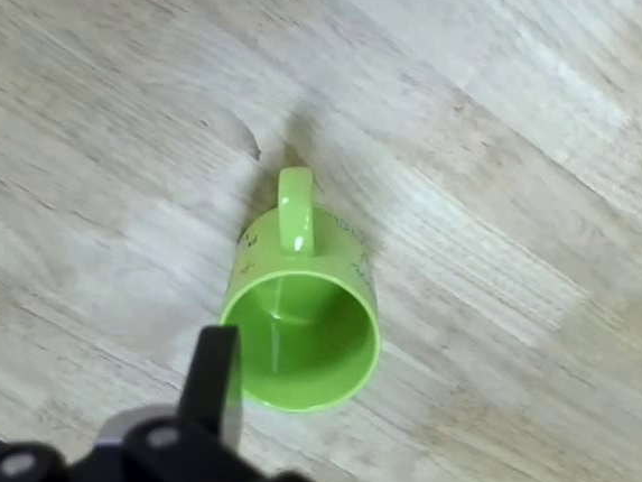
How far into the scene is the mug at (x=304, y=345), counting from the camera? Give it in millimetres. 496 mm
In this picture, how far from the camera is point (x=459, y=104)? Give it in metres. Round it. 0.47 m
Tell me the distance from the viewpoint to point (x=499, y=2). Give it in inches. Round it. 17 in
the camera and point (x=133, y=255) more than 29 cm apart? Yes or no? yes
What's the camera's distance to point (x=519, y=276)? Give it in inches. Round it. 20 in
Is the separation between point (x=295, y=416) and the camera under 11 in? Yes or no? no
